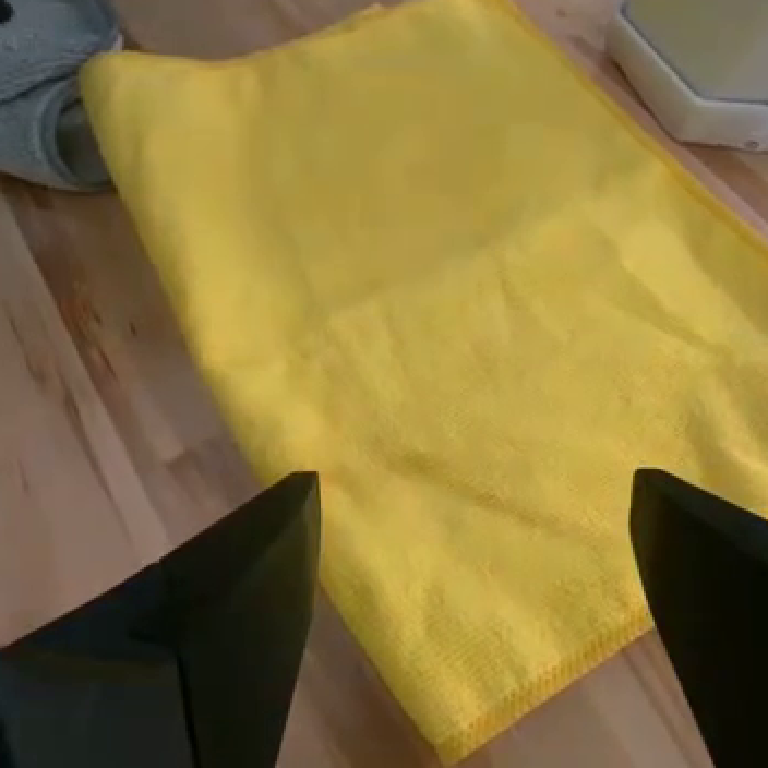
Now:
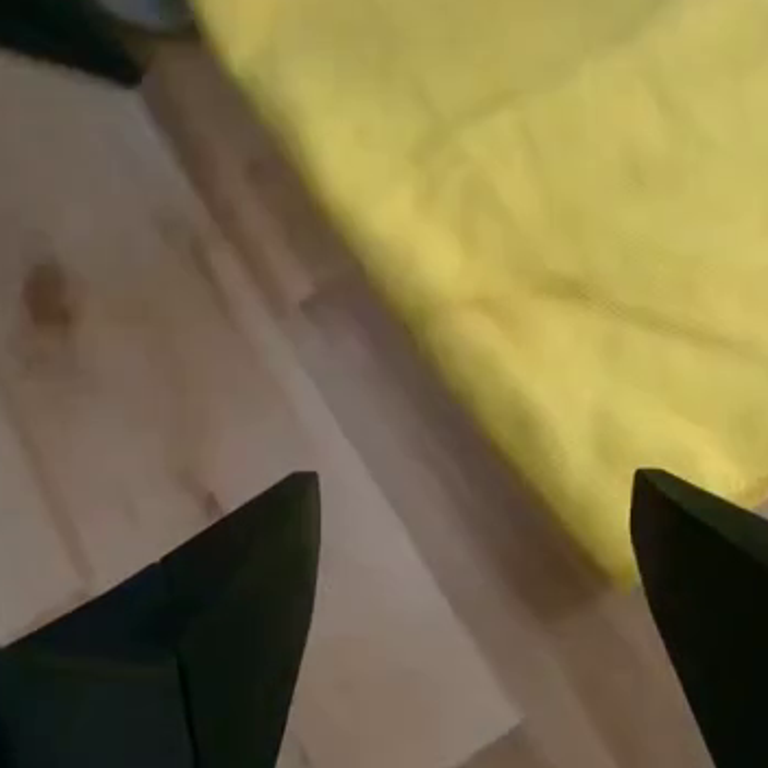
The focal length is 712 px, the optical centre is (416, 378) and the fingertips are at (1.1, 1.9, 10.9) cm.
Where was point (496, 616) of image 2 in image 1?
out of view
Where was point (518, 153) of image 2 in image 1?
[382, 339]
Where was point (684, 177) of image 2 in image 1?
[526, 372]
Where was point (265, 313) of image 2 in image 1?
[130, 466]
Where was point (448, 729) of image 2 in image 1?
out of view
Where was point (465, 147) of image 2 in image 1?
[336, 329]
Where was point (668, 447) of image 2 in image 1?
[494, 622]
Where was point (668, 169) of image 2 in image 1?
[513, 363]
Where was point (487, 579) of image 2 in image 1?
[325, 750]
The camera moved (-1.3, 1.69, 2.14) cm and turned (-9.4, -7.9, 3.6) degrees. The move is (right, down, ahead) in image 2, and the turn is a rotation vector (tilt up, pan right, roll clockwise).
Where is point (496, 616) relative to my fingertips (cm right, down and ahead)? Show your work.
Same point in image 1: out of view, so can't triangulate
Estimated depth ≈ 19.9 cm
Right of the camera = (x - centre x) * depth / focal length = (496 - 416) * 19.9 / 712 = 2.2 cm
Down from the camera = (y - centre y) * depth / focal length = (616 - 378) * 19.9 / 712 = 6.7 cm
Offset = (right, down, depth) - fingertips = (2.2, 6.7, 19.9) - (1.1, 1.9, 10.9) = (1.1, 4.8, 9.0) cm
Between the fingers? no
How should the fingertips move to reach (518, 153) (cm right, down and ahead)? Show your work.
Same point in image 1: (382, 339)
Lens distortion: small
With the camera's turn undone = (382, 339) rotated by (9.4, 7.9, -3.6) degrees = (475, 218)
Parallax in y = 218 - 153 = 65 px
Pixels from centre = 218 - 378 = -160 px
Depth = (focal length * move down - pixels from centre * move ahead) / parallax = (712 * 1.69 - (-160) * 2.14) / 65 = (1203.28 - (-342.4)) / 65 = 1545.68 / 65 = 23.8 cm
Right of the camera = (x - centre x) * depth / focal length = (518 - 416) * 23.8 / 712 = 3.4 cm
Down from the camera = (y - centre y) * depth / focal length = (153 - 378) * 23.8 / 712 = -7.5 cm
Offset = (right, down, depth) - fingertips = (3.4, -7.5, 23.8) - (1.1, 1.9, 10.9) = (2.3, -9.4, 12.9) cm
Between the fingers? no
